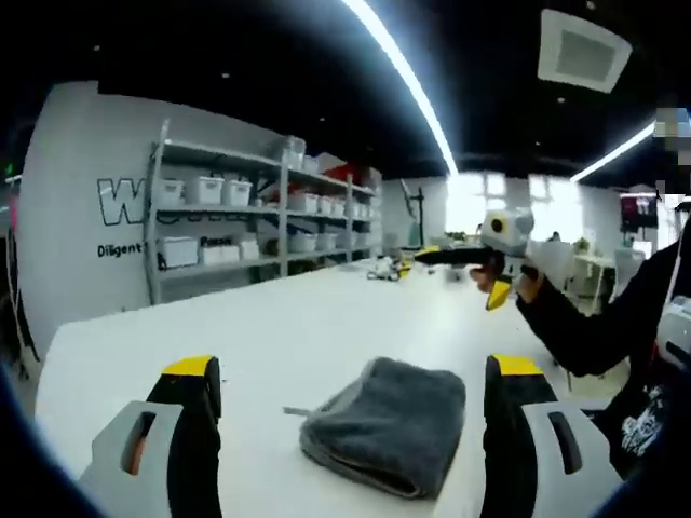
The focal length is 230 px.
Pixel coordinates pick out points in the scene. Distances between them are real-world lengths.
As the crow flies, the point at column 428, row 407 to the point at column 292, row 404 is 205 mm.
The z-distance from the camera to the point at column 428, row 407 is 211 mm.
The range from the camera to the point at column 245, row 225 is 2794 mm.
